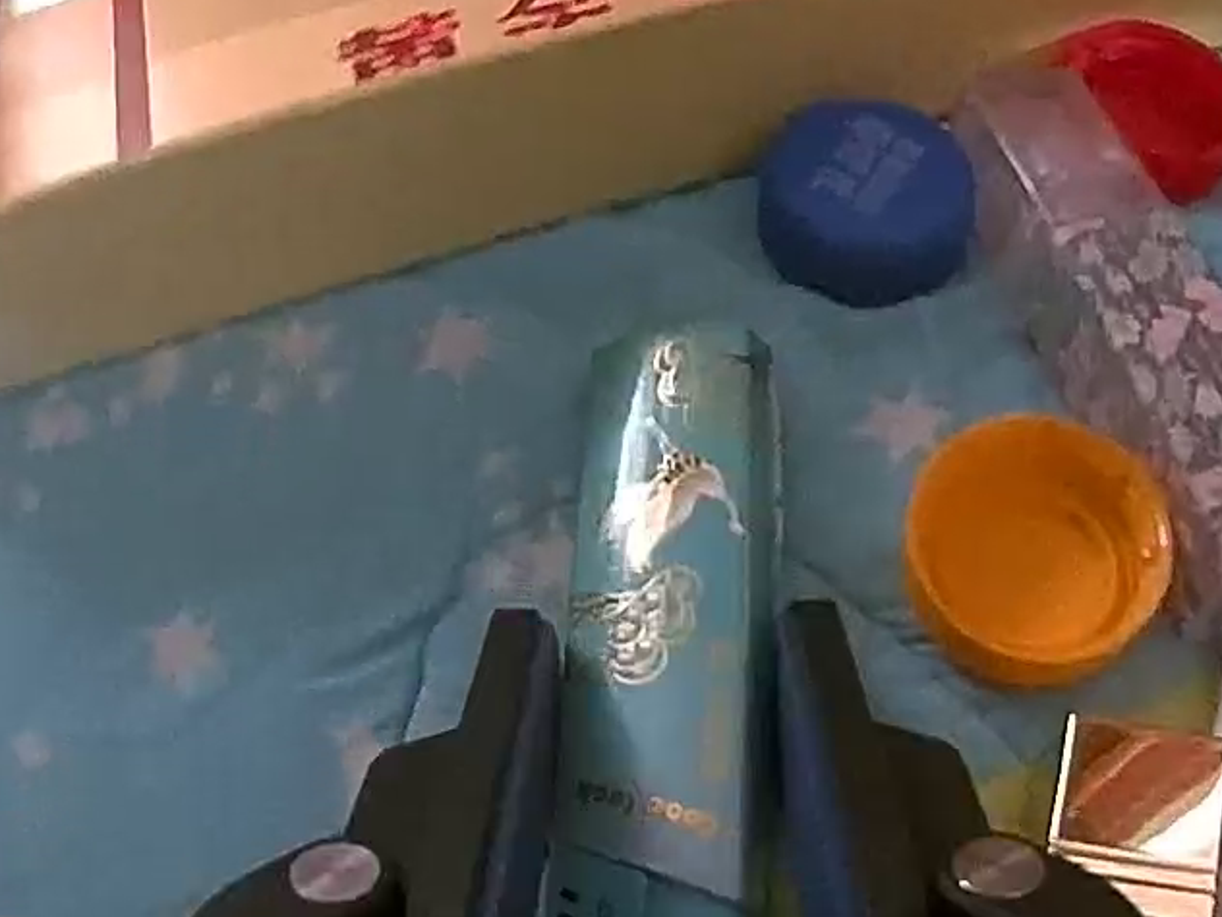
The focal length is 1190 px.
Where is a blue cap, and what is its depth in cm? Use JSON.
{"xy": [857, 184], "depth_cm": 15.2}
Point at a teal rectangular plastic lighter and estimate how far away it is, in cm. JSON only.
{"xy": [654, 900], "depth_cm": 10.1}
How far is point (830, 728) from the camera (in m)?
0.10
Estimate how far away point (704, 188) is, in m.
0.17
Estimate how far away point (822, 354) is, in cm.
15.1
